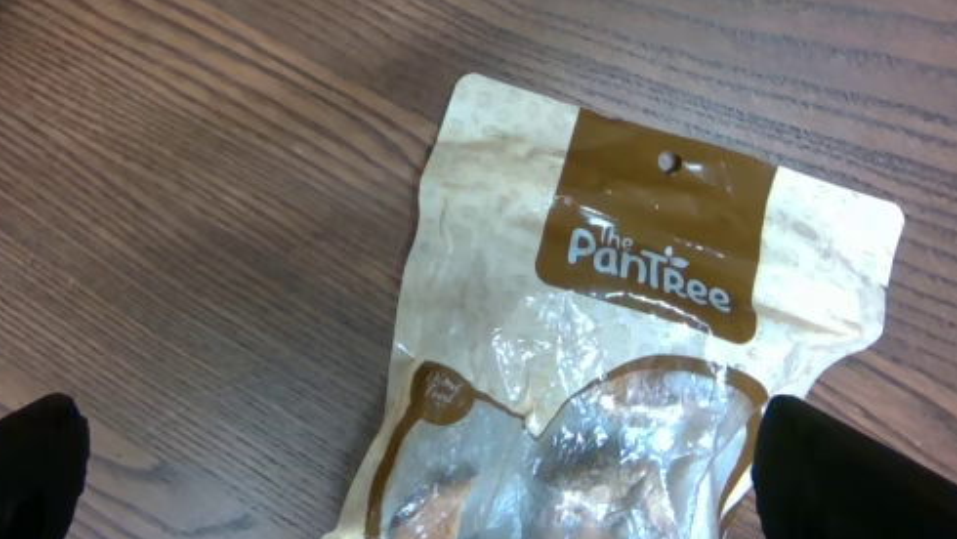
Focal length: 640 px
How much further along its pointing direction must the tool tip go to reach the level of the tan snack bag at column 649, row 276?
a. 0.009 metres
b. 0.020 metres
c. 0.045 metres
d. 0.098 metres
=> d
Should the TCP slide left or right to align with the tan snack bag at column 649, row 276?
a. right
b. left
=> a
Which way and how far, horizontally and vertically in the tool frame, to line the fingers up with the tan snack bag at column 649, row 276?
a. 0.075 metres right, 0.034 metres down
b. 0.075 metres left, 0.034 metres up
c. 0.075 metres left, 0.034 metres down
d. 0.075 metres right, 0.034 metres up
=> a
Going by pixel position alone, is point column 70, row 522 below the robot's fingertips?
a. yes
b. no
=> a
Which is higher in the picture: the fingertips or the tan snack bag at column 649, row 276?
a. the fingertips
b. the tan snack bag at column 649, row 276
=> b
